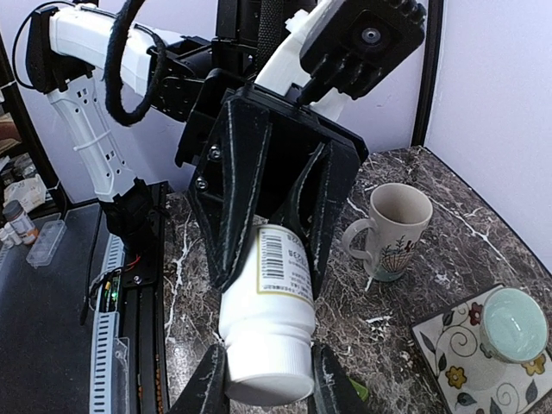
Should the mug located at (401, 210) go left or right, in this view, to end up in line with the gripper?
Left.

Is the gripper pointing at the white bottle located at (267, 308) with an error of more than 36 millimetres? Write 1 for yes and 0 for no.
0

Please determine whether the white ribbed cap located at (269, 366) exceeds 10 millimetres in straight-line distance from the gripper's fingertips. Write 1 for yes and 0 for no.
1

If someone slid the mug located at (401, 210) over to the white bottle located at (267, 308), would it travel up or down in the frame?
Down.

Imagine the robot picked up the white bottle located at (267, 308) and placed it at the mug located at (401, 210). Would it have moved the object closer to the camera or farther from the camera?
Farther.

